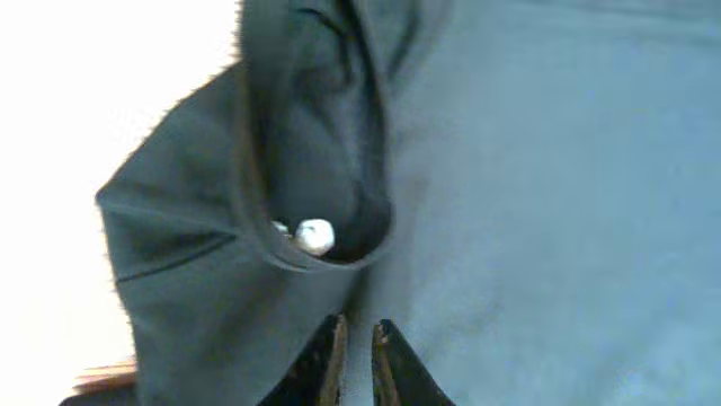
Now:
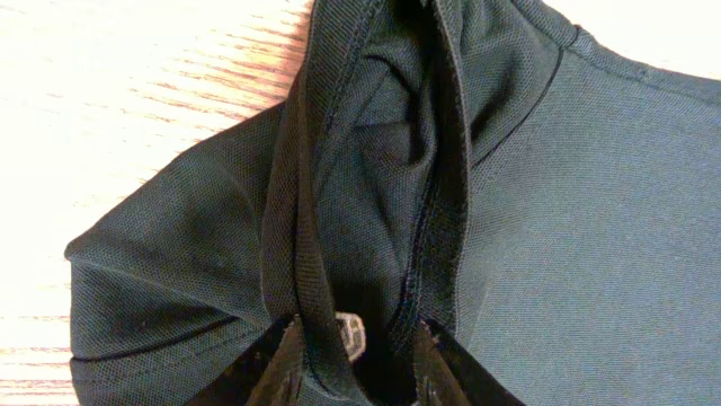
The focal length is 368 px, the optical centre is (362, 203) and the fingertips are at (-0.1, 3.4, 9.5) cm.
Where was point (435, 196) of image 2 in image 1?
[368, 114]
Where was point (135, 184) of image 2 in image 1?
[138, 141]
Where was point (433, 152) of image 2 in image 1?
[362, 81]
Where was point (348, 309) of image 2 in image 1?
[315, 216]
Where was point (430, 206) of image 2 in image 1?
[364, 122]
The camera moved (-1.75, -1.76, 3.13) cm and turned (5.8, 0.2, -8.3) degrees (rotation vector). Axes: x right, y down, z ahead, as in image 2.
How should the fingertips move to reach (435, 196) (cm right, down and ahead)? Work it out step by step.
Same point in image 1: (368, 114)
Lens distortion: small
Without the rotation = (368, 114) rotated by (-5.8, -0.2, 8.3) degrees = (376, 154)
Disparity in x = 376 − 435 = -59 px
Pixels from centre = 376 − 362 = 14 px
Depth = (focal length × move right − pixels from centre × move ahead) / disparity = (368 × (-1.75) − 14 × 3.13) / (-59) = (-644 − 43.82) / (-59) = -687.82 / (-59) = 11.7 cm
Right of the camera = (x − centre x) × depth / focal length = (435 − 362) × 11.7 / 368 = 2.3 cm
Down from the camera = (y − centre y) × depth / focal length = (196 − 203) × 11.7 / 368 = -0.2 cm
Offset = (right, down, depth) − fingertips = (2.3, -0.2, 11.7) − (-0.1, 3.4, 9.5) = (2.4, -3.6, 2.2) cm
Would the fingertips close on that exact spot? no
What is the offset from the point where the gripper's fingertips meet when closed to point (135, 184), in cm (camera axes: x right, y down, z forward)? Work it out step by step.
Same point in image 1: (138, 141)
Lens distortion: small
Without the rotation = (138, 141) rotated by (-5.8, -0.2, 8.3) degrees = (148, 147)
Disparity in y = 147 − 184 = -37 px
Pixels from centre = 147 − 203 = -56 px
Depth = (focal length × move down − pixels from centre × move ahead) / disparity = (368 × (-1.76) − (-56) × 3.13) / (-37) = (-647.68 − (-175.28)) / (-37) = -472.4 / (-37) = 12.8 cm
Right of the camera = (x − centre x) × depth / focal length = (135 − 362) × 12.8 / 368 = -7.9 cm
Down from the camera = (y − centre y) × depth / focal length = (184 − 203) × 12.8 / 368 = -0.7 cm
Offset = (right, down, depth) − fingertips = (-7.9, -0.7, 12.8) − (-0.1, 3.4, 9.5) = (-7.8, -4.1, 3.3) cm
Would the fingertips close on that exact spot? no
